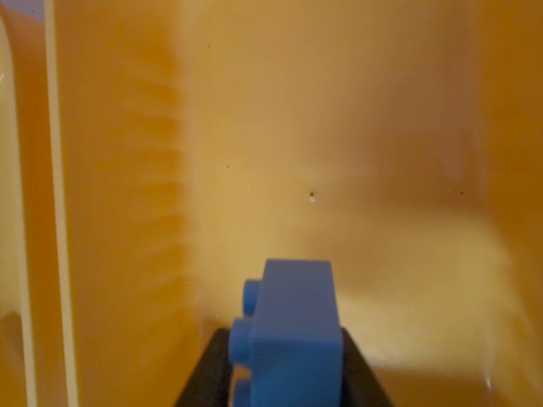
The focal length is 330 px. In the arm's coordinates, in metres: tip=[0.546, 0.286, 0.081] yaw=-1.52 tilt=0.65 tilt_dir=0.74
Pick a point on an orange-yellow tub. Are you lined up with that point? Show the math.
Orange-yellow tub: at (345, 51)
Where the gripper would land, going straight down: (272, 346)
Error right in the image ≈ 0.009 m
Error up in the image ≈ 0.094 m
Image right, in the arm's axes = (cos(yaw), sin(yaw)) = (cos(-1.52), sin(-1.52)) = (0.051, -0.999)
Image up, in the arm's axes = (-sin(yaw), cos(yaw)) = (0.999, 0.051)
Move = error right × image right + error up × image up = 0.009 × (0.051, -0.999) + 0.094 × (0.999, 0.051) = (0.094, -0.004) m
Target = tip + move = (0.546, 0.286) + (0.094, -0.004) = (0.640, 0.282) m
Distance to move = √(0.094² + (-0.004)²) = 0.094 m
Lined up (within 0.02 m)? 0.094 ≥ 0.02, so no
